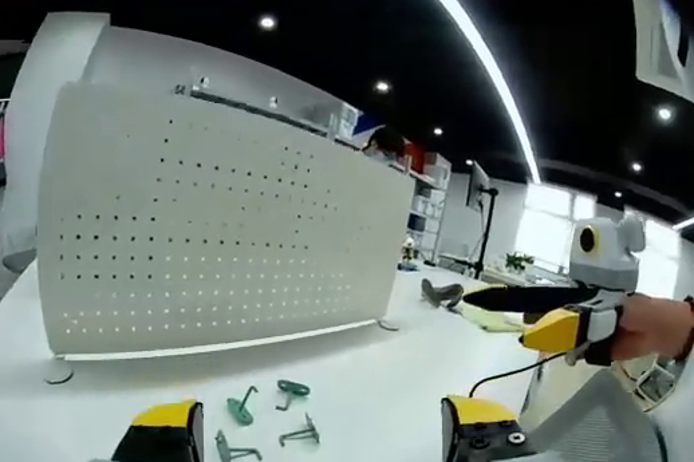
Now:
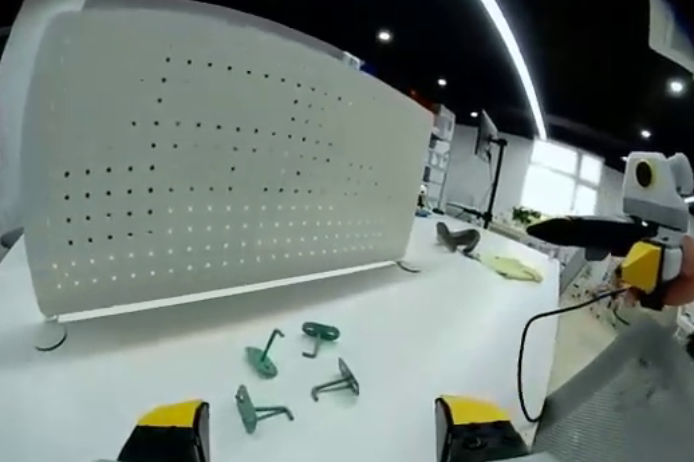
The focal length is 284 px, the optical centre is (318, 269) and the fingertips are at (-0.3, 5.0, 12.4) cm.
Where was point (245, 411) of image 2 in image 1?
[222, 450]
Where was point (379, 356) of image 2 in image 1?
[347, 410]
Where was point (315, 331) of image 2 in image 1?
[288, 388]
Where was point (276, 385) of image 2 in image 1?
[250, 431]
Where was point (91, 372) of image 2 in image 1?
[95, 406]
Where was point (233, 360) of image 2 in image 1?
[216, 408]
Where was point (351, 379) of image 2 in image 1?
[314, 431]
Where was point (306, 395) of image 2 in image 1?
[274, 441]
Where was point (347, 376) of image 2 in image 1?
[311, 428]
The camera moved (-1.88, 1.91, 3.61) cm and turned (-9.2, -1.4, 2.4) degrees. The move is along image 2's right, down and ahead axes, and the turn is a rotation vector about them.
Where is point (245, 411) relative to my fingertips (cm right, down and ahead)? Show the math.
Same point in image 1: (222, 450)
Lens distortion: too large to triangulate
Depth: about 20.1 cm
Right of the camera: about -5.8 cm
Down from the camera: about 11.3 cm
From the fingertips = (right, down, depth) - fingertips = (-5.8, 11.3, 20.1) - (-0.3, 5.0, 12.4) = (-5.5, 6.3, 7.7) cm
Between the fingers? no
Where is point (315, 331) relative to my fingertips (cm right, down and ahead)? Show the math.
Same point in image 1: (288, 388)
Lens distortion: too large to triangulate
Depth: about 33.3 cm
Right of the camera = (x - centre x) * depth / focal length = (315 - 318) * 33.3 / 284 = -0.4 cm
Down from the camera = (y - centre y) * depth / focal length = (331 - 269) * 33.3 / 284 = 7.3 cm
From the fingertips = (right, down, depth) - fingertips = (-0.4, 7.3, 33.3) - (-0.3, 5.0, 12.4) = (-0.1, 2.3, 20.9) cm
Between the fingers? no
